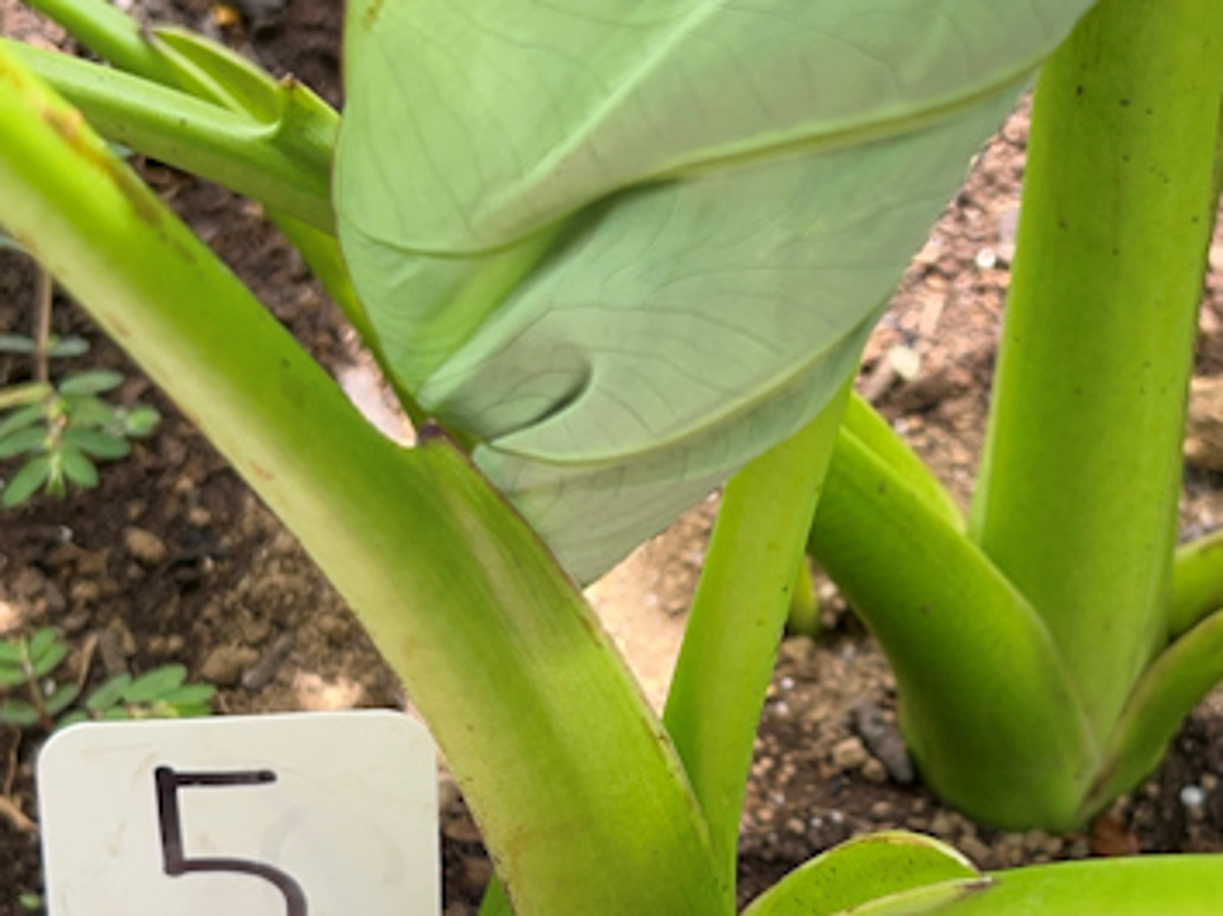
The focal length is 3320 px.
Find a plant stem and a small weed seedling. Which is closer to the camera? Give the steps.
Plant stem: at (744, 623), depth ≈ 32.8 cm
Small weed seedling: at (57, 413), depth ≈ 42.1 cm
Comparison: 32.8 < 42.1
Answer: plant stem
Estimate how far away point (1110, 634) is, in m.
0.403
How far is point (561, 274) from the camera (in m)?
0.279
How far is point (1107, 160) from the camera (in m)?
0.352
